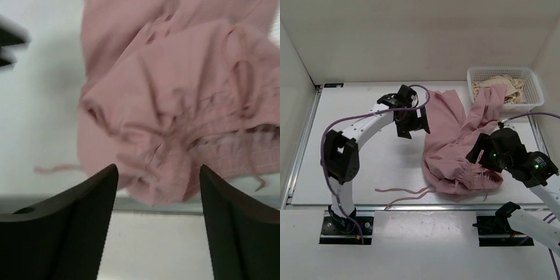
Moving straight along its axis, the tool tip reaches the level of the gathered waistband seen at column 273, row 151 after 4 inches.
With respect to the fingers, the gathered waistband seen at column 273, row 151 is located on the right.
